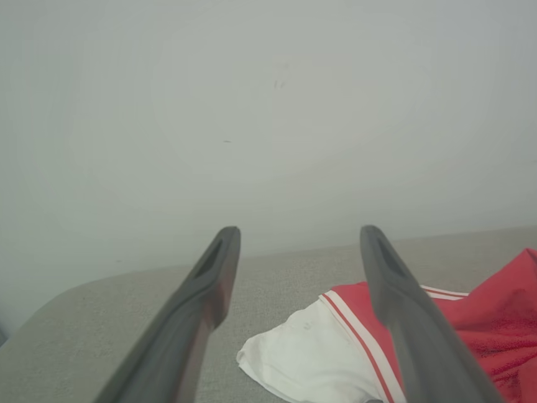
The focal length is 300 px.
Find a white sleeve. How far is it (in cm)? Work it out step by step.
Position in the image: (304, 361)
Endpoints: (287, 400), (345, 330)
Apparent size = √((345 − 287)² + (400 − 330)²) = 91 px
Actual size ≈ 8.2 cm
Depth = focal length × actual size ÷ apparent size = 300 × 8.2 ÷ 91 = 27.0 cm
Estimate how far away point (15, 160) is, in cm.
53.2
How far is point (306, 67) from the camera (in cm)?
52.6
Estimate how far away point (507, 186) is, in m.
0.663
